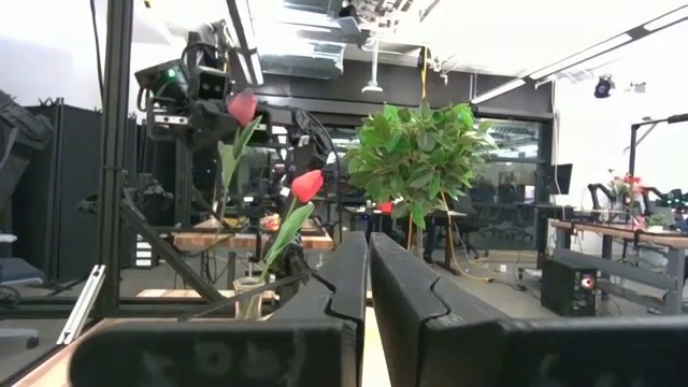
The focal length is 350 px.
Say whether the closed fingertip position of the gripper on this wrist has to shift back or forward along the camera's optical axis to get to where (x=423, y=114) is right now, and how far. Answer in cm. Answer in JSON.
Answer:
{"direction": "forward", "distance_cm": 41.0}

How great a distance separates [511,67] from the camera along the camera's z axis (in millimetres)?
5006

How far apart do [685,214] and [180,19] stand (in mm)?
5060

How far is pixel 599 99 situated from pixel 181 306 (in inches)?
231.74

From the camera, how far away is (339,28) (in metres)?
3.676

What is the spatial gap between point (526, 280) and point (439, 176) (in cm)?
412.9

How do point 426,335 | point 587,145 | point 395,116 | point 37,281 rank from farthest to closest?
1. point 587,145
2. point 37,281
3. point 395,116
4. point 426,335

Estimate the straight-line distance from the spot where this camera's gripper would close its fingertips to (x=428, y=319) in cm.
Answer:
5.1

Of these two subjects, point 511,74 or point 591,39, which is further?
point 511,74

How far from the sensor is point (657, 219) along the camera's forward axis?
2935mm

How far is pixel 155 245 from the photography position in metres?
0.708

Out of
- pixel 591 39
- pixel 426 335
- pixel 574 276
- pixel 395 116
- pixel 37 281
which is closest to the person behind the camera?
pixel 426 335

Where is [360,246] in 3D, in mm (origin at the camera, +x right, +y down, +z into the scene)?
(5, 15, 94)

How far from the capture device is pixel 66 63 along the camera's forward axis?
11.348 ft

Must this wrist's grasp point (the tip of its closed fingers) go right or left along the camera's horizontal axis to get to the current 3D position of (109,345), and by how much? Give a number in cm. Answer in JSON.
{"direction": "left", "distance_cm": 3.4}

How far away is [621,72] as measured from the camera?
4723mm

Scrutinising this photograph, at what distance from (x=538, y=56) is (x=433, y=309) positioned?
5492mm

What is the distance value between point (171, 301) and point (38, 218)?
323.3cm

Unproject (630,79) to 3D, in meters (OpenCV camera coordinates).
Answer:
(3.825, -1.471, 4.590)

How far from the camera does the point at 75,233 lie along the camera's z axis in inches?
124.84

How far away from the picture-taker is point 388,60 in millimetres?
4813

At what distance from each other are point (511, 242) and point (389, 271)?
5744 millimetres

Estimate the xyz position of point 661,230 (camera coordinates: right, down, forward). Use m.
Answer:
(2.636, 0.335, 2.856)

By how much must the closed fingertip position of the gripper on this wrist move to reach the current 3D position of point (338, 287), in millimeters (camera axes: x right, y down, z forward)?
(-11, 1, -39)

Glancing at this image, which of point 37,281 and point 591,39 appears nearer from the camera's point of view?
point 37,281

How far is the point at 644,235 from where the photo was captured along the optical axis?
108.25 inches

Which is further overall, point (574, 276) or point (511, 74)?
point (511, 74)
